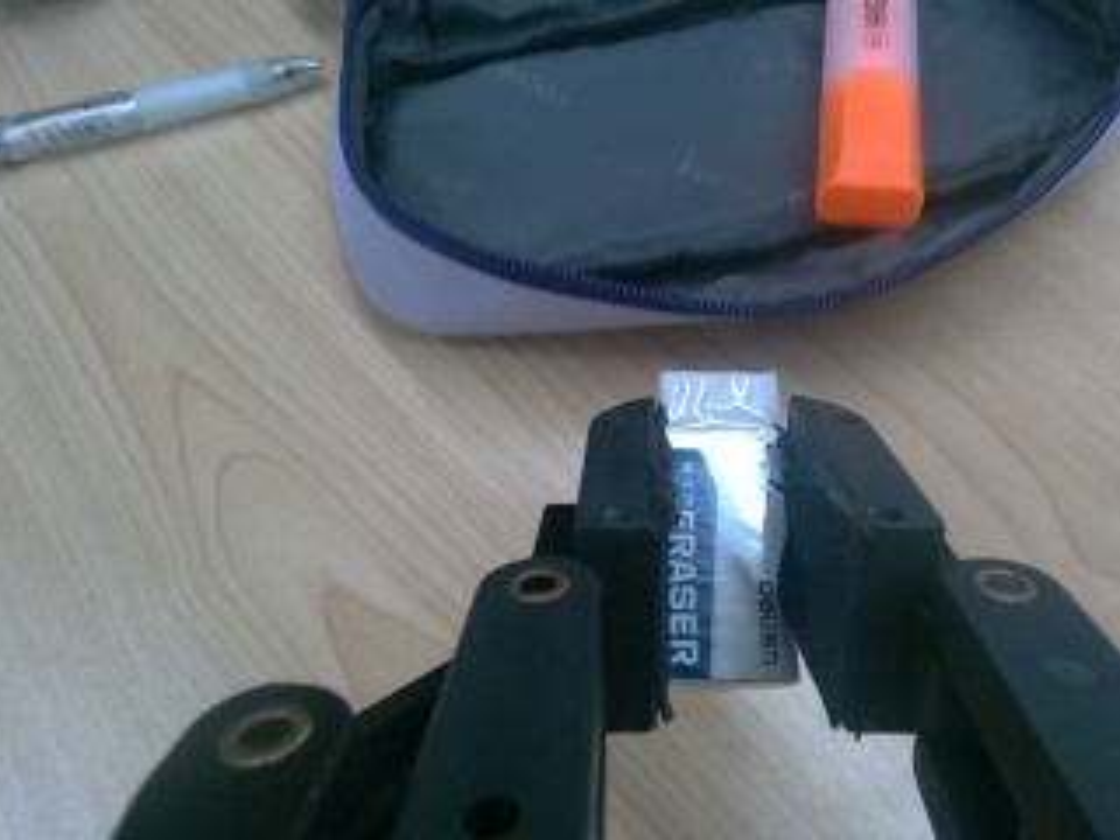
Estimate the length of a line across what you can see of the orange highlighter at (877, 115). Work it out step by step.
Actual size ≈ 2.3 cm
Edges: (820, 115), (918, 115)
Size in pixels = 918 - 820 = 98 px
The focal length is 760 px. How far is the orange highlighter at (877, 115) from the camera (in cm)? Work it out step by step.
Depth = focal length * actual size / size in pixels = 760 * 2.3 / 98 = 17.8 cm
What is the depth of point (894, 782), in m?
0.140
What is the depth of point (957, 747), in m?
0.068
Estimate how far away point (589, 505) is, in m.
0.081
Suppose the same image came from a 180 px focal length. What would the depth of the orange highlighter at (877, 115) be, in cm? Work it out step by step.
Depth = focal length * actual size / size in pixels = 180 * 2.3 / 98 = 4.2 cm
